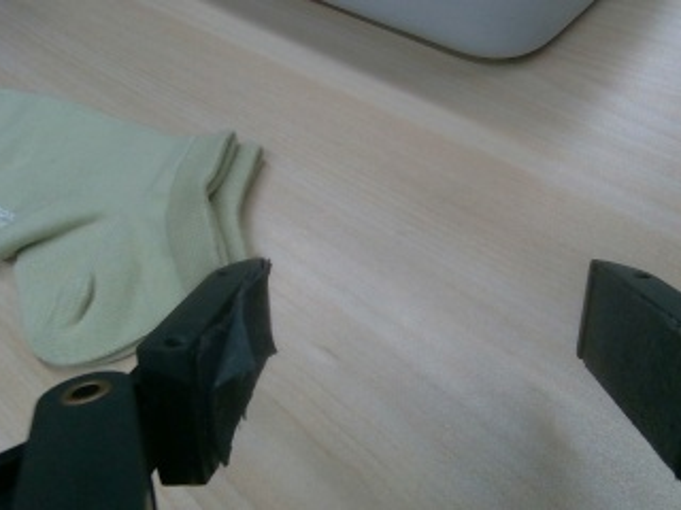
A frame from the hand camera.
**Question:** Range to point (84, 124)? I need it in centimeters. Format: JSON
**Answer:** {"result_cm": 23.1}

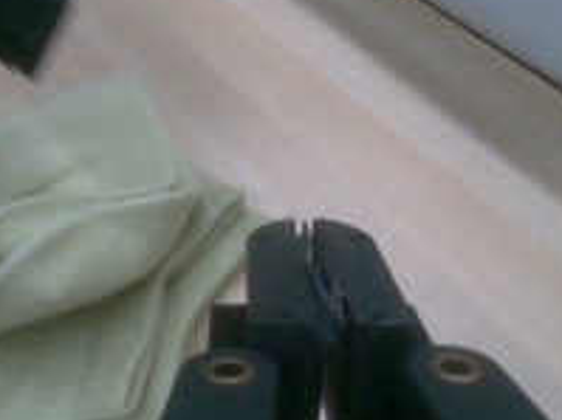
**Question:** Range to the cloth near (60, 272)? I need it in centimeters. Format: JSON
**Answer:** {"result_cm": 14.4}

